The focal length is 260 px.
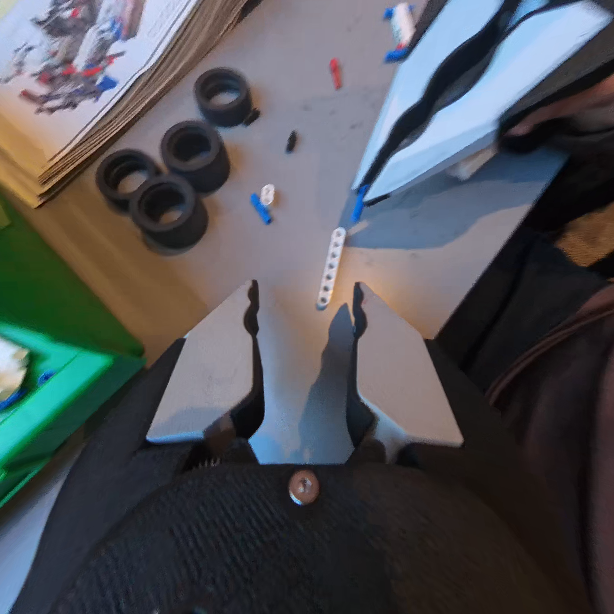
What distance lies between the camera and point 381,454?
5.8 cm

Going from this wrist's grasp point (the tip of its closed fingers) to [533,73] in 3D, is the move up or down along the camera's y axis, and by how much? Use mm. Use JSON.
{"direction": "up", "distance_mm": 79}

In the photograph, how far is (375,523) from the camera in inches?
1.78

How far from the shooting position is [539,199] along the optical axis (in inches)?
31.25

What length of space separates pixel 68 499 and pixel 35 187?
9.17 inches

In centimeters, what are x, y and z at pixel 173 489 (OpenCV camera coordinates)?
(-2.6, 3.5, 4.9)

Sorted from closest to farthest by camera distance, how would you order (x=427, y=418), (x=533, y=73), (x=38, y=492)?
(x=427, y=418) < (x=533, y=73) < (x=38, y=492)

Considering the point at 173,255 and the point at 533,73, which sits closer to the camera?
the point at 533,73

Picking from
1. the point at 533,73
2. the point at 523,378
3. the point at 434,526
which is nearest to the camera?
the point at 434,526

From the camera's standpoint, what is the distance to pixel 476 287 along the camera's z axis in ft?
0.881

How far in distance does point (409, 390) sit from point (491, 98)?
0.130 meters

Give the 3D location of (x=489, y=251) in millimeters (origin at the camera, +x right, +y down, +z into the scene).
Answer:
(129, -39, 182)

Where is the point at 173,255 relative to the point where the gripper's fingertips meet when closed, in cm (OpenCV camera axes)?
(-9.4, -2.1, 2.9)

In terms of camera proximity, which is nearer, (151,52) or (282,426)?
(282,426)

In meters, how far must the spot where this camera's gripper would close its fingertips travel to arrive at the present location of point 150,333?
0.109

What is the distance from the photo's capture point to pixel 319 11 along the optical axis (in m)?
0.232

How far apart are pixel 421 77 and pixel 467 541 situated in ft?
0.580

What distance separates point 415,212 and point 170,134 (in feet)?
0.594

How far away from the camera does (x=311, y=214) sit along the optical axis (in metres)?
0.189

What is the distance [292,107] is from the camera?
0.209 meters

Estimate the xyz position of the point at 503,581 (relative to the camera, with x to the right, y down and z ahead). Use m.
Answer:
(0.030, 0.042, 0.039)

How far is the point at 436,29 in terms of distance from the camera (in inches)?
4.87

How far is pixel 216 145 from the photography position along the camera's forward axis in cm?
17.5

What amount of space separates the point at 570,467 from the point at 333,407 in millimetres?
148

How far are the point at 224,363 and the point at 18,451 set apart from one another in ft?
0.351

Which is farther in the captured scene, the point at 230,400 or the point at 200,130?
the point at 200,130

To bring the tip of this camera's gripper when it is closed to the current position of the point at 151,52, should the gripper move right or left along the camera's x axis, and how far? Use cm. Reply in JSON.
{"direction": "left", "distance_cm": 11.7}
